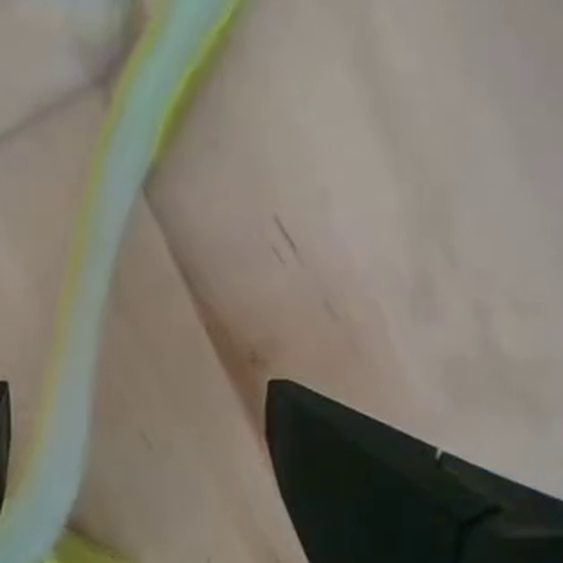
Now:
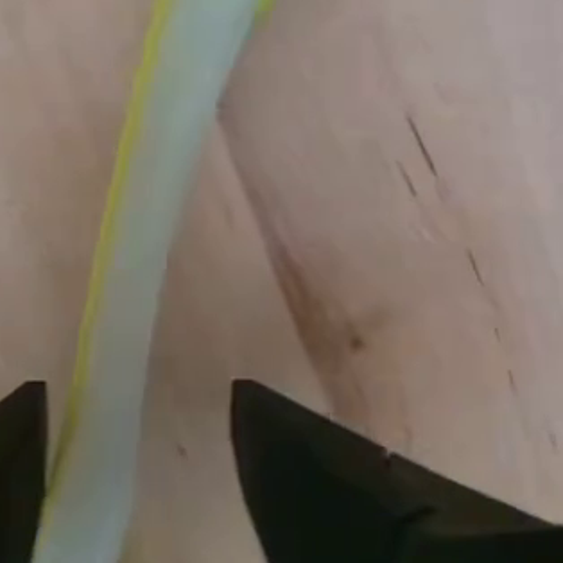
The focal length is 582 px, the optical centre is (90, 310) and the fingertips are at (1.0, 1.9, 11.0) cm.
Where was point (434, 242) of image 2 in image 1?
[302, 294]
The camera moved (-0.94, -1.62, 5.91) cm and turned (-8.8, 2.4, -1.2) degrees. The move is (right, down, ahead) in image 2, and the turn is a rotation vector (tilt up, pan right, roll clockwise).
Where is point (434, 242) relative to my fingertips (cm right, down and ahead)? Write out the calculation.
Same point in image 1: (302, 294)
Lens distortion: small
With the camera's turn undone = (302, 294) rotated by (8.8, -2.4, 1.2) degrees = (279, 209)
Parallax in x = 279 − 434 = -155 px
Pixels from centre = 279 − 90 = 189 px
Depth = (focal length × move right − pixels from centre × move ahead) ÷ parallax = (582 × (-0.94) − 189 × 5.91) ÷ (-155) = (-547.08 − 1116.99) ÷ (-155) = -1664.07 ÷ (-155) = 10.7 cm
Right of the camera = (x − centre x) × depth ÷ focal length = (434 − 90) × 10.7 ÷ 582 = 6.3 cm
Down from the camera = (y − centre y) × depth ÷ focal length = (242 − 310) × 10.7 ÷ 582 = -1.3 cm
Offset = (right, down, depth) − fingertips = (6.3, -1.3, 10.7) − (1.0, 1.9, 11.0) = (5.3, -3.2, -0.3) cm
Between the fingers? no
